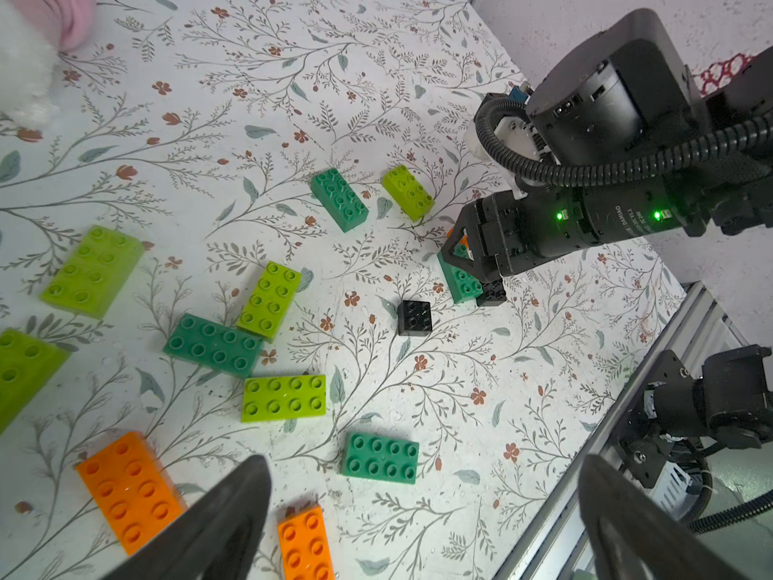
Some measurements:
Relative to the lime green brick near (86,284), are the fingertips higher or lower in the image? lower
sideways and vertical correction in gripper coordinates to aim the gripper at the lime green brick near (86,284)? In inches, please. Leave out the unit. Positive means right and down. (-10.2, 0.9)
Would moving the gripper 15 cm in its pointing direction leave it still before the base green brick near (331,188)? yes
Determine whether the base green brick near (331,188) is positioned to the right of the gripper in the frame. no
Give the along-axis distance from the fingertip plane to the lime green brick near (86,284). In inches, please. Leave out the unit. 6.2
